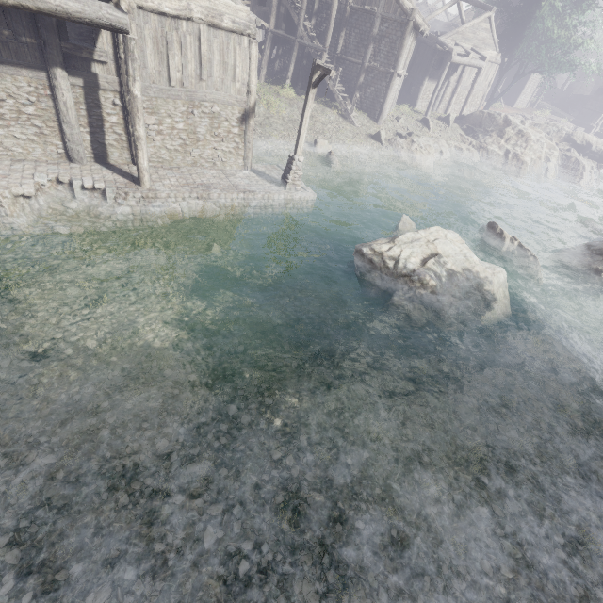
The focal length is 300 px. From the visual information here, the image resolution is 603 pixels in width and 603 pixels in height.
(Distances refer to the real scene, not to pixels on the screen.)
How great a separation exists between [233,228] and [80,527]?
413 inches

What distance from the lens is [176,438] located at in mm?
6383

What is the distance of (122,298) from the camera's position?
29.6 ft

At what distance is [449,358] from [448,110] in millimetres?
33488

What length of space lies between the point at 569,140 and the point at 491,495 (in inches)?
1716

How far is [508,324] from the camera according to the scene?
1191 cm

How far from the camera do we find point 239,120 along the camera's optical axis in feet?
45.4

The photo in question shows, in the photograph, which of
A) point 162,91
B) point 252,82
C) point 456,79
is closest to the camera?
point 162,91

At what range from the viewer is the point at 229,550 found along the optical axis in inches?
201

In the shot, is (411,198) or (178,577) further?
(411,198)

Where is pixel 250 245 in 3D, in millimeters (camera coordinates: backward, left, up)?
(-12305, 2096, 2288)

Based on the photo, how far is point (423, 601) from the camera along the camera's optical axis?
495cm

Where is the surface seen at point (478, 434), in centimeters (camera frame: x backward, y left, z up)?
(-771, -452, -341)

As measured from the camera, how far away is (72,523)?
16.6ft

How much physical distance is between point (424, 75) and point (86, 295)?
3431 centimetres

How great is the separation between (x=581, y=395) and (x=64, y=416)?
1417 cm

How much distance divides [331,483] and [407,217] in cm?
1288

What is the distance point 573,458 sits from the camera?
740 cm

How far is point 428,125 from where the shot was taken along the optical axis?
27047mm

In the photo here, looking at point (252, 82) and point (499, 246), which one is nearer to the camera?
point (252, 82)

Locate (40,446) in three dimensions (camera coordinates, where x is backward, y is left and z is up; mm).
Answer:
(-5785, 4999, -2775)

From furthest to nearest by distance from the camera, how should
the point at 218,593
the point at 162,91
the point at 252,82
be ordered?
the point at 252,82, the point at 162,91, the point at 218,593

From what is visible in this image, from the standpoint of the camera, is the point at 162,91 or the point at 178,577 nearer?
the point at 178,577
